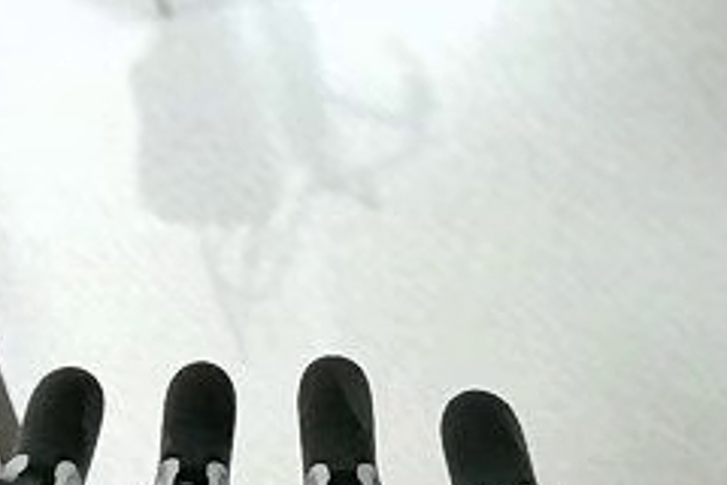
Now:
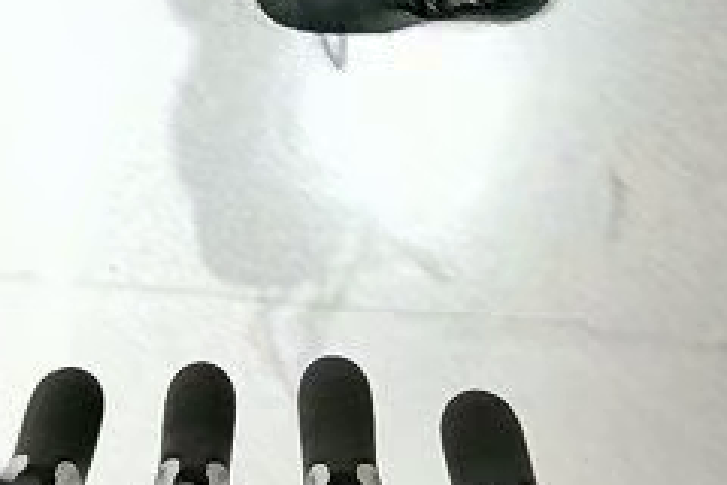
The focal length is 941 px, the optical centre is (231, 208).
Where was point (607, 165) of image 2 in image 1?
out of view
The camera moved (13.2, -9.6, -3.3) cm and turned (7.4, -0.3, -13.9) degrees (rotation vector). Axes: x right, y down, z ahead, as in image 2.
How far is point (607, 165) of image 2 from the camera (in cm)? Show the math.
Match in image 1: out of view, so can't triangulate
Estimated depth ~ 49.0 cm
